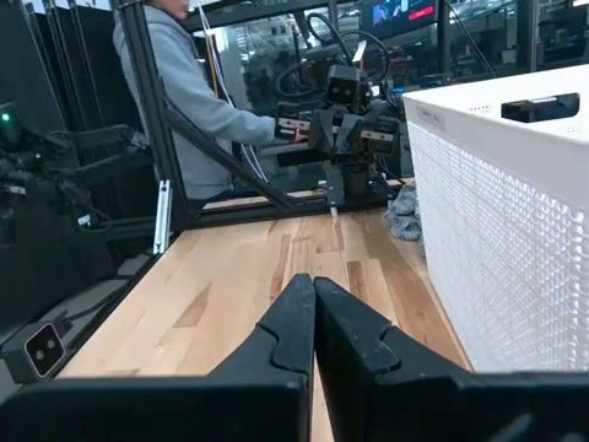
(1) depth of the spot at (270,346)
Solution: 6.6 centimetres.
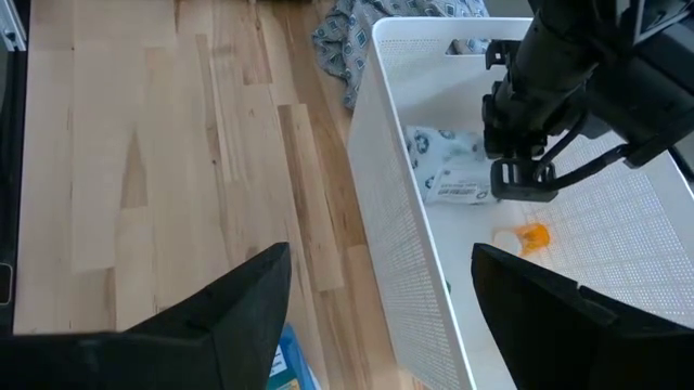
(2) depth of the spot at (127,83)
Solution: 49.1 centimetres.
